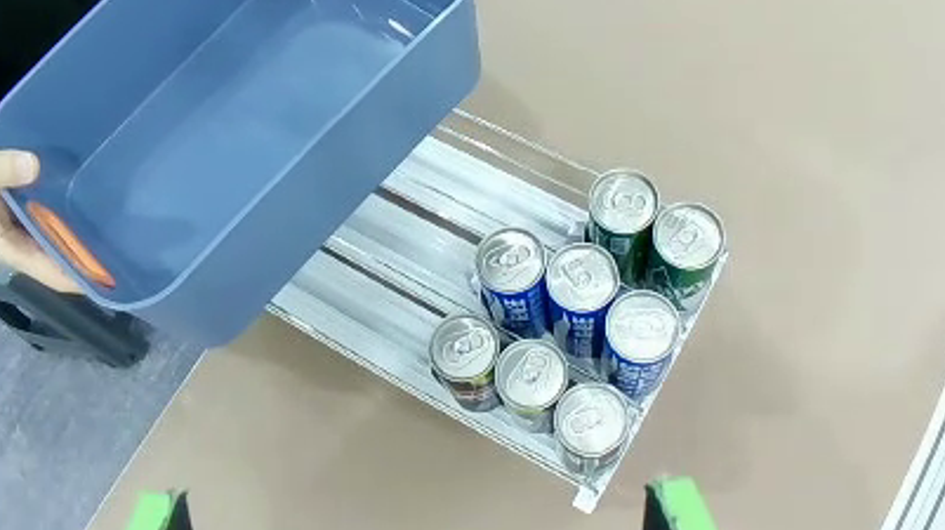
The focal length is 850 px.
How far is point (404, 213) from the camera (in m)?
0.781
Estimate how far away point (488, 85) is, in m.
0.818
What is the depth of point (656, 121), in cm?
77.3
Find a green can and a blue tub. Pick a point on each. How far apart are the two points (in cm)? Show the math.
Green can: at (686, 232), depth ~ 58.3 cm
Blue tub: at (225, 107), depth ~ 56.4 cm
Offset across the image ~ 33.3 cm
Depth offset = 58.3 - 56.4 = 1.9 cm
Straight-line distance = sqrt(offset across the image**2 + depth offset**2) = sqrt(33.3**2 + 1.9**2) = 33.4 cm
